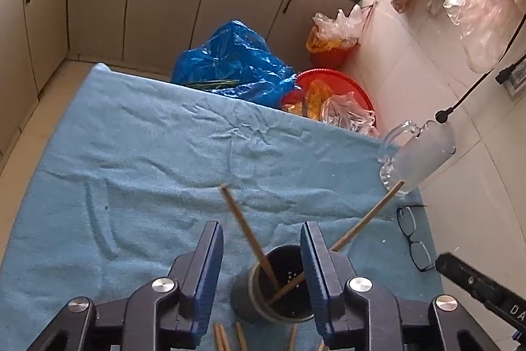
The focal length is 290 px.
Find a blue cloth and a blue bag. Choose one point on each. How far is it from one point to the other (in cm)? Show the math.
Blue cloth: at (122, 194), depth ≈ 34.7 cm
Blue bag: at (237, 54), depth ≈ 80.7 cm
Offset across the image ≈ 36.2 cm
Depth offset = 80.7 - 34.7 = 46.0 cm
Distance = sqrt(offset across the image^2 + depth offset^2) = sqrt(36.2^2 + 46.0^2) = 58.5 cm
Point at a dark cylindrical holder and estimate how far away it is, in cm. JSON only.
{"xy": [253, 288], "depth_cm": 25.3}
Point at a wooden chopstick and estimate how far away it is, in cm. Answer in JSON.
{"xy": [263, 263], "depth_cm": 24.8}
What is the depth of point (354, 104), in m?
0.92
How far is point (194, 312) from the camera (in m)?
0.07
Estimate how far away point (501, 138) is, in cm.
48.0
